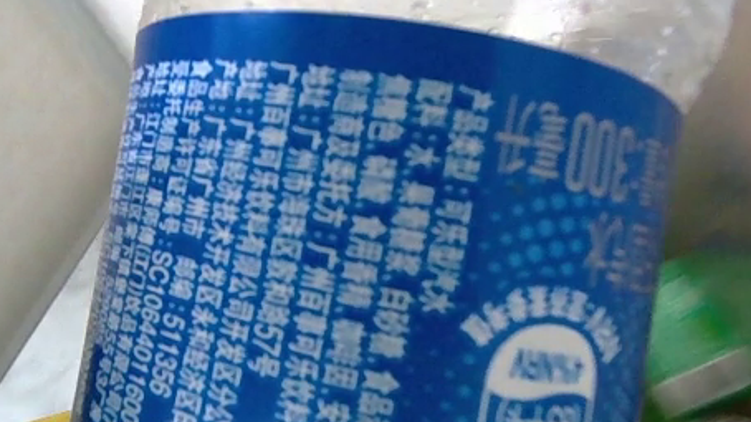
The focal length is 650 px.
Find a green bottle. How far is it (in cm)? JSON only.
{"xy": [736, 326], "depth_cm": 24.9}
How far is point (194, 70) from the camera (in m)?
0.061
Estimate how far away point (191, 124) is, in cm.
6.0
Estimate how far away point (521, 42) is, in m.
0.054
